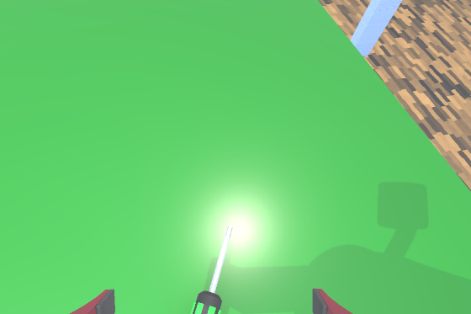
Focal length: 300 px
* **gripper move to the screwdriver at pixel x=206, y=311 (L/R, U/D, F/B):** Left by 9 mm, down by 43 mm, forward by 63 mm
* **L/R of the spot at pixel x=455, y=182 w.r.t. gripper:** Right
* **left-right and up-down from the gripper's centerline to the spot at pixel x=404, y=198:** Right by 193 mm, up by 26 mm
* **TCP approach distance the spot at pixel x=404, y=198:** 167 mm
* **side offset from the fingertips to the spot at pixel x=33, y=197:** Left by 171 mm
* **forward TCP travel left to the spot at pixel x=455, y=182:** 188 mm
